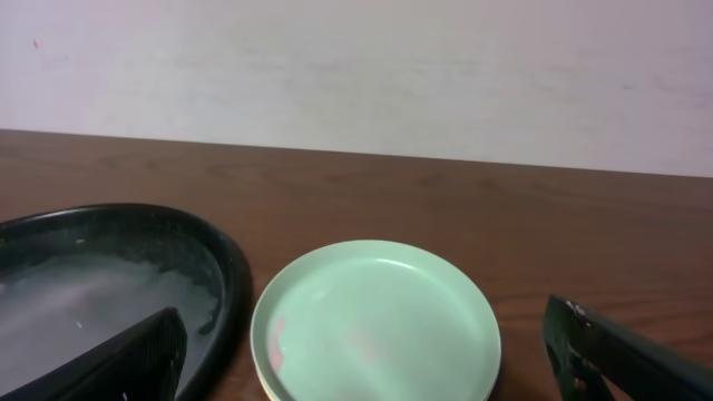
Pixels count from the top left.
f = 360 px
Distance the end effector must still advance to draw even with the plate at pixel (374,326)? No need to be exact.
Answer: Around 16 centimetres
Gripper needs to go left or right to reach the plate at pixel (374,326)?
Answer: Right
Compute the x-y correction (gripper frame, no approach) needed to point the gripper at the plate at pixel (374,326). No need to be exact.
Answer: Right by 2 centimetres / down by 15 centimetres
